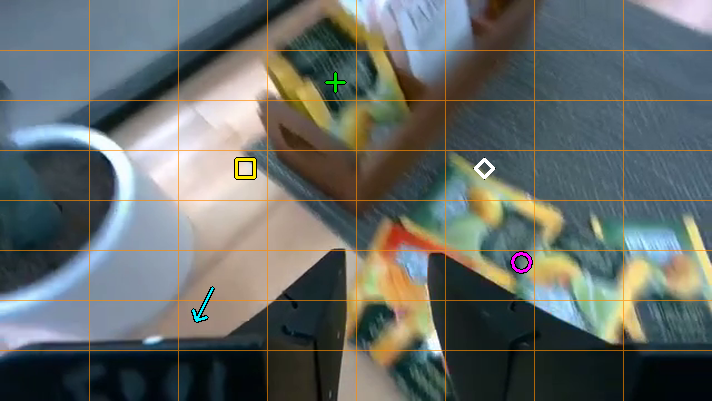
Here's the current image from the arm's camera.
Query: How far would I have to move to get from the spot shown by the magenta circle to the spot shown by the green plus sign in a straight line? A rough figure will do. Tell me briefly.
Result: 155 mm
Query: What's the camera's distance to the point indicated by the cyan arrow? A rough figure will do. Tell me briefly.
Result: Approximately 211 mm.
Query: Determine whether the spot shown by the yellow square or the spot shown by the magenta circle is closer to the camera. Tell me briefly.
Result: The spot shown by the magenta circle.
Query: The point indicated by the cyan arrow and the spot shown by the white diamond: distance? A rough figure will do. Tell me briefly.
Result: Looks like 211 mm.
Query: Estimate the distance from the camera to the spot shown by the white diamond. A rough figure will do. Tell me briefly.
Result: Looks like 255 mm.
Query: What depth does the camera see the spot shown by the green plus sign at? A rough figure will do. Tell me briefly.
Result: Approximately 199 mm.
